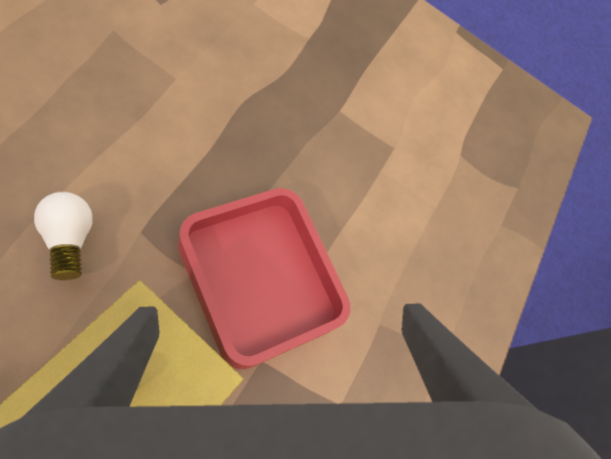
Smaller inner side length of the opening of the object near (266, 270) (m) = 0.08
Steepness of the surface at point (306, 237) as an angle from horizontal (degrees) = 87
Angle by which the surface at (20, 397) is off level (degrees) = 0
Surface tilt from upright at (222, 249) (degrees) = 90
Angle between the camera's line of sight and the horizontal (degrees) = 62
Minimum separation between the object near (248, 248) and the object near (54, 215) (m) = 0.05
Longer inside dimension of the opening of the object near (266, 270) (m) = 0.09
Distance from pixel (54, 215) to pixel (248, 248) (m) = 0.12
